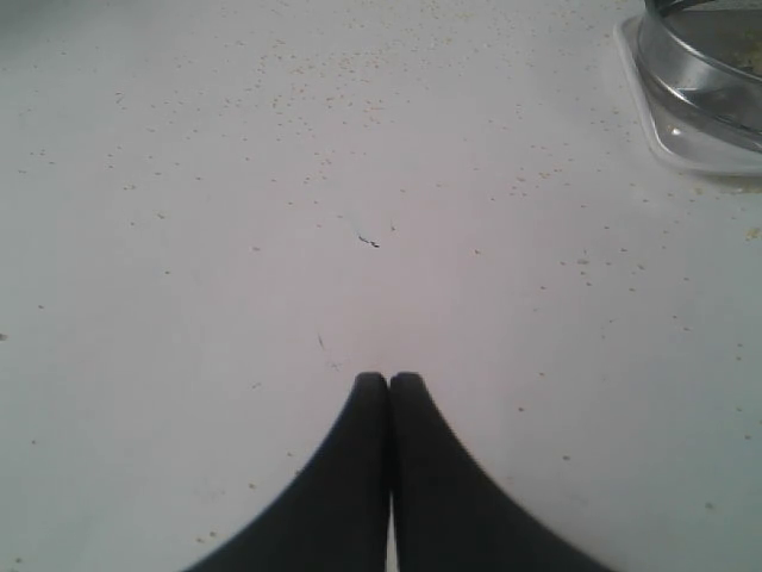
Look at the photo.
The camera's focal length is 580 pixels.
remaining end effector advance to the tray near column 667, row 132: 27cm
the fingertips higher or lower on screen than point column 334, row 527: higher
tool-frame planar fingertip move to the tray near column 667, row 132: right 18cm, up 2cm
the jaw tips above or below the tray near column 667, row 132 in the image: below
